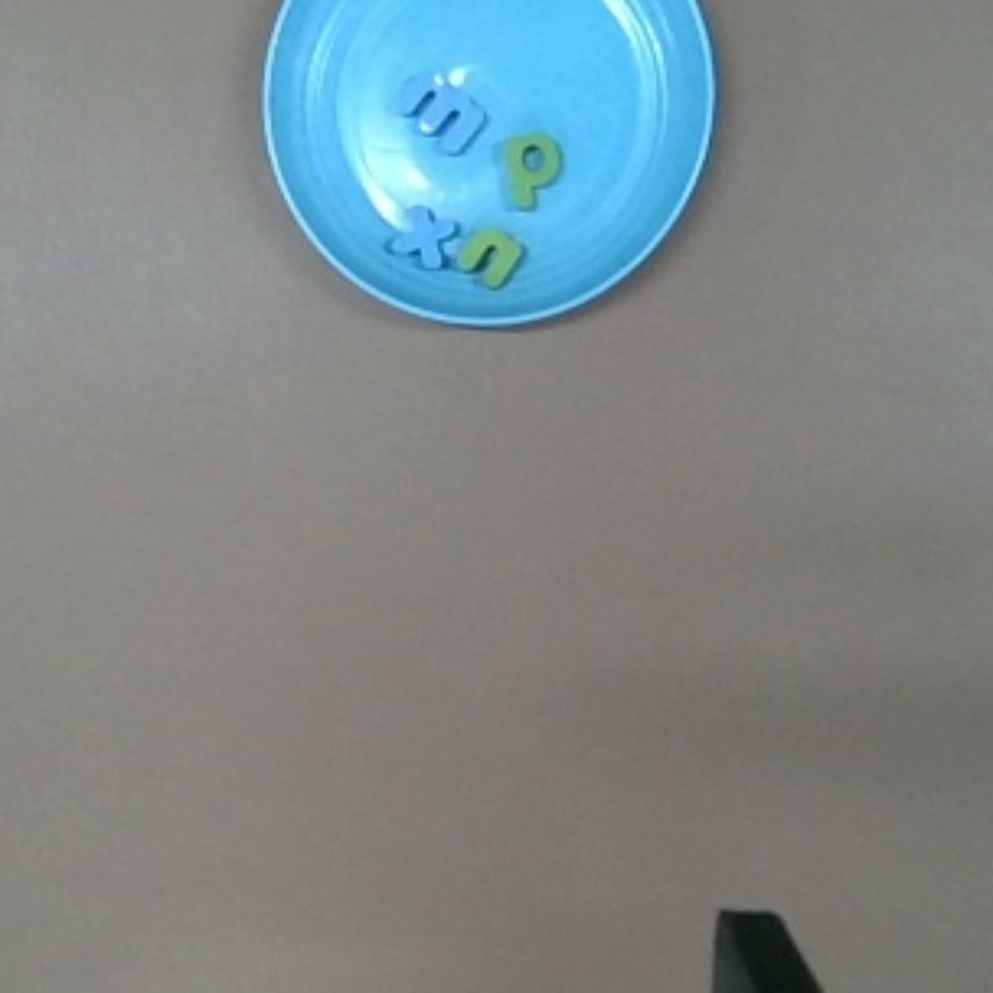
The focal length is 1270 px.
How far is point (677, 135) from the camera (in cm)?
56.3
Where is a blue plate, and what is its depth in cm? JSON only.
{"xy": [491, 57], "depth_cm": 57.2}
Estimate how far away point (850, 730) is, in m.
0.603
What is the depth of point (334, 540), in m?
0.605
